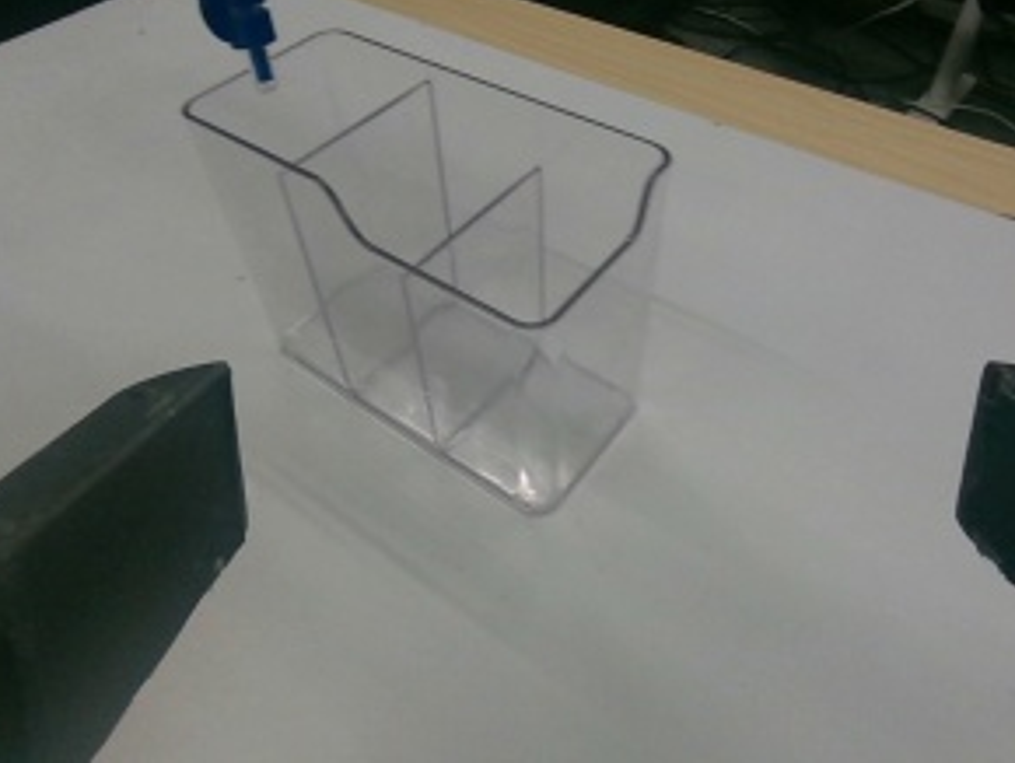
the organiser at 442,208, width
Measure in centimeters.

13 centimetres

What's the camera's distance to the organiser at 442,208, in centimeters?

26 centimetres

